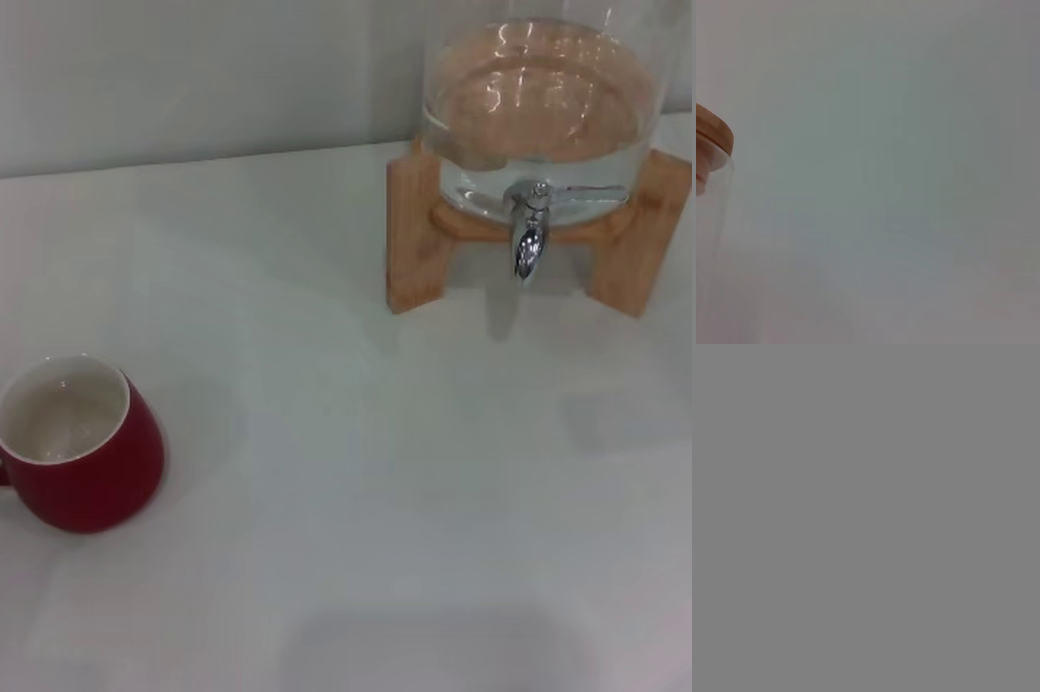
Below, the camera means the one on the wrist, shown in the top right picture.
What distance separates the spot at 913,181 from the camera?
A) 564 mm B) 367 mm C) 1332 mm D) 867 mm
B
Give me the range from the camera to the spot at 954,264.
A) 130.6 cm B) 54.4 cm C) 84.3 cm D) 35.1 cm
D
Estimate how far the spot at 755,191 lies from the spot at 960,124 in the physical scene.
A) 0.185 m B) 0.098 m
A
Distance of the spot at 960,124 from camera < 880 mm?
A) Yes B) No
A
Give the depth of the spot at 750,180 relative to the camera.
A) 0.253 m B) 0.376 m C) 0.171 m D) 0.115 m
B
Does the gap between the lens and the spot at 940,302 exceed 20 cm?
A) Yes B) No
A
